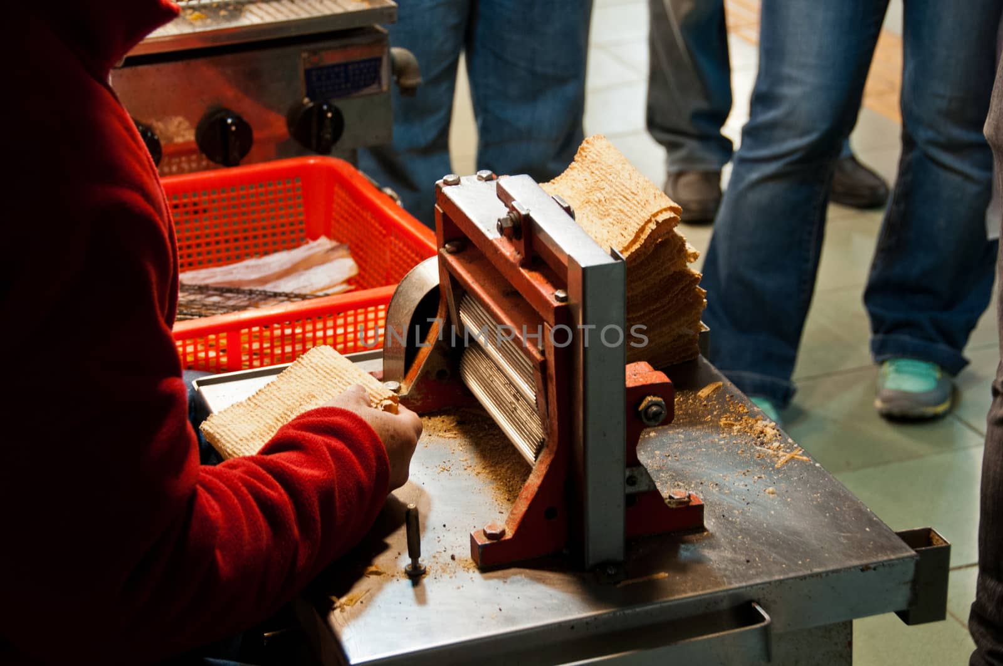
(1) Is the breadth of the sneaker seen at (913,389) smaller than 0.19 m? (Y/N)
Solution: Y
(2) What is the longest dimension of the metal screw on table seen at (414,542)?
Solution: Around 0.07 m, longest side.
(3) How much distance separates the camera from the orange plastic basket seen at (290,223)?
Solution: The depth is 2.39 m.
(4) How long is the stack of squid sheets seen at (641,247), as best you can tell?
Solution: It's 0.26 m long.
(5) Judging by the image, how wide do you think the orange plastic basket seen at (290,223) is?
Solution: I'd put it at 0.34 m.
